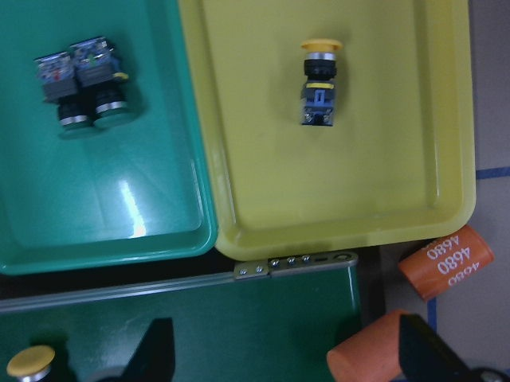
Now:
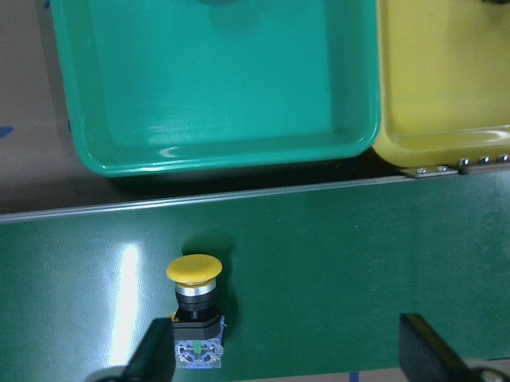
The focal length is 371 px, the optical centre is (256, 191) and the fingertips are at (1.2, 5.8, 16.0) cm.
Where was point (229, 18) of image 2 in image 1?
[97, 144]
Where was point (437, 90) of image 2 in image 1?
[274, 192]
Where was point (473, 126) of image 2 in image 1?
[306, 221]
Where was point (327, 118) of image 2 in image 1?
[184, 220]
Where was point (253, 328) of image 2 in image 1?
out of view
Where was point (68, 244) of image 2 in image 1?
out of view
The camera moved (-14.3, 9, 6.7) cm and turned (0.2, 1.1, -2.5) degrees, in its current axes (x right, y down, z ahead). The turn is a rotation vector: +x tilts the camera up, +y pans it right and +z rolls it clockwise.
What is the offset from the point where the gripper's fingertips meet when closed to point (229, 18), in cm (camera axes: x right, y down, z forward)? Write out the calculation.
In image 1: (97, 144)
Lens distortion: small
Corrected for the turn = (97, 144) rotated by (-0.2, -1.1, 2.5) degrees = (91, 138)
Shift in x = 91 - 229 = -138 px
Pixels from centre = 91 - 256 = -165 px
Depth = (focal length * move right - pixels from centre * move ahead) / shift = (371 * (-14.3) - (-165) * 6.7) / (-138) = (-5305.3 - (-1105.5)) / (-138) = -4199.8 / (-138) = 30.4 cm
Right of the camera = (x - centre x) * depth / focal length = (229 - 256) * 30.4 / 371 = -2.2 cm
Down from the camera = (y - centre y) * depth / focal length = (18 - 191) * 30.4 / 371 = -14.2 cm
From the fingertips = (right, down, depth) - fingertips = (-2.2, -14.2, 30.4) - (1.2, 5.8, 16.0) = (-3.4, -20.0, 14.4) cm
Is that point where the fingertips would close? no
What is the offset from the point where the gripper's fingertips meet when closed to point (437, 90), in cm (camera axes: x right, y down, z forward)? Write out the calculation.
In image 1: (274, 192)
Lens distortion: small
Corrected for the turn = (274, 192) rotated by (-0.2, -1.1, 2.5) degrees = (267, 194)
Shift in x = 267 - 437 = -170 px
Pixels from centre = 267 - 256 = 11 px
Depth = (focal length * move right - pixels from centre * move ahead) / shift = (371 * (-14.3) - 11 * 6.7) / (-170) = (-5305.3 - 73.7) / (-170) = -5379 / (-170) = 31.6 cm
Right of the camera = (x - centre x) * depth / focal length = (437 - 256) * 31.6 / 371 = 15.4 cm
Down from the camera = (y - centre y) * depth / focal length = (90 - 191) * 31.6 / 371 = -8.6 cm
From the fingertips = (right, down, depth) - fingertips = (15.4, -8.6, 31.6) - (1.2, 5.8, 16.0) = (14.2, -14.4, 15.6) cm
Is that point where the fingertips would close? no
